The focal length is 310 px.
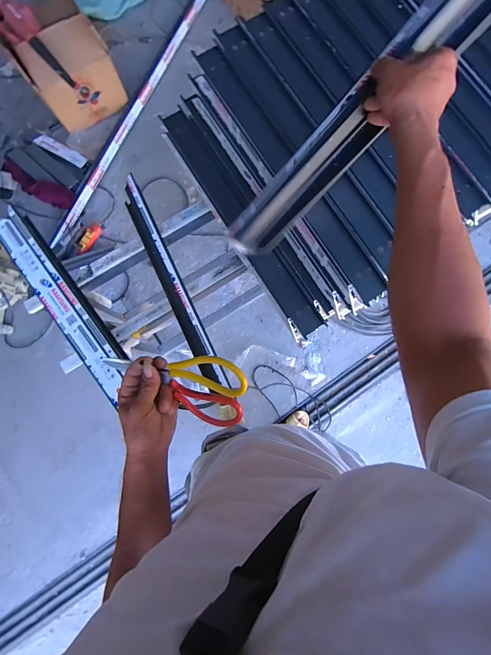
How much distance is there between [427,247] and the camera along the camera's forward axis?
31.9 cm

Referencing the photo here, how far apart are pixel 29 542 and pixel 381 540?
1729 mm

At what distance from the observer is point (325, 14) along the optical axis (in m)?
0.61

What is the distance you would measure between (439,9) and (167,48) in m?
1.79

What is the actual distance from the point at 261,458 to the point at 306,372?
42.73 inches

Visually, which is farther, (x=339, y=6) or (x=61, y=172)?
(x=61, y=172)

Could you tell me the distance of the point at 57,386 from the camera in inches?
57.78

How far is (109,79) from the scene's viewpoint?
59.43 inches

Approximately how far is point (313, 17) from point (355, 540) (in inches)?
33.49

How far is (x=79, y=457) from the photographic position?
143.6 cm

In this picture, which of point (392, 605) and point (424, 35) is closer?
point (392, 605)

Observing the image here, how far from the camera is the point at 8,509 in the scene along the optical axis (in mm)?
1363

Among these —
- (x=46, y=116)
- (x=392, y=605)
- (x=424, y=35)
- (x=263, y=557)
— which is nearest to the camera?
(x=392, y=605)

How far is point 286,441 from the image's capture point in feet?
1.39

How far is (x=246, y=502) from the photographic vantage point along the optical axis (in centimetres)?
30.9

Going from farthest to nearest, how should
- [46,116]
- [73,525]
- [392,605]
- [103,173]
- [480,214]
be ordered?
[46,116], [103,173], [73,525], [480,214], [392,605]

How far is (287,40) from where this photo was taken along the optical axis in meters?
0.60

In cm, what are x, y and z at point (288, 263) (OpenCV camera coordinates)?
(8.9, -13.2, 63.8)

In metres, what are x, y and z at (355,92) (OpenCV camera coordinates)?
(0.147, -0.313, 0.412)

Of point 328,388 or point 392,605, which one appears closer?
point 392,605

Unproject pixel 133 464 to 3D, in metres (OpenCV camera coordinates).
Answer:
(-0.146, 0.178, 0.401)

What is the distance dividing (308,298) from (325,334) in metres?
0.86

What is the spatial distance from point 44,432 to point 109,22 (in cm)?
223.6
